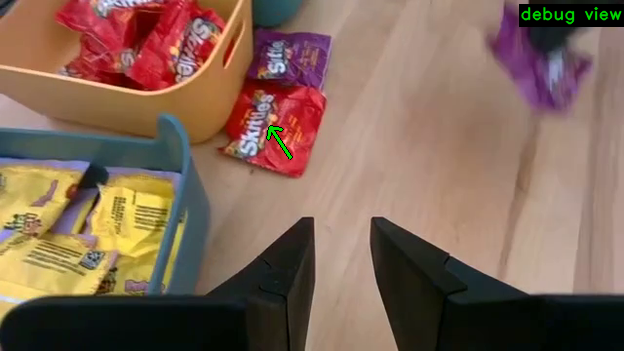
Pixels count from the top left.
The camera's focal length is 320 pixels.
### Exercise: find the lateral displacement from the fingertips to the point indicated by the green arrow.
left: 4.6 cm

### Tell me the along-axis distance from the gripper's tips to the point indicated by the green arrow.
approximately 15.2 cm

